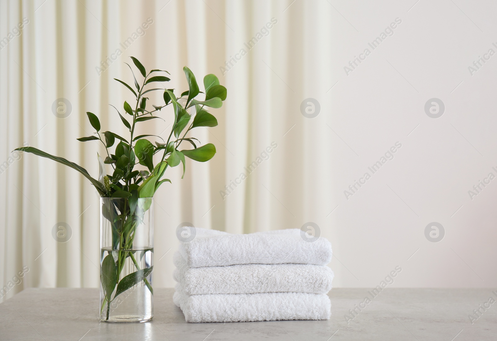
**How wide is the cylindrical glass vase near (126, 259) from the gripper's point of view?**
8.6 cm

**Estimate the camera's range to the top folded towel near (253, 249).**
97.2 cm

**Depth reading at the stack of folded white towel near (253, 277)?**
95.4 cm

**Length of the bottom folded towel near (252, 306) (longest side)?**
25.4 cm

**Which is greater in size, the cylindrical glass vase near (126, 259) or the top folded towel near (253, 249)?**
the top folded towel

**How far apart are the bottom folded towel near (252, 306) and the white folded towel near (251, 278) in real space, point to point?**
4.5 cm

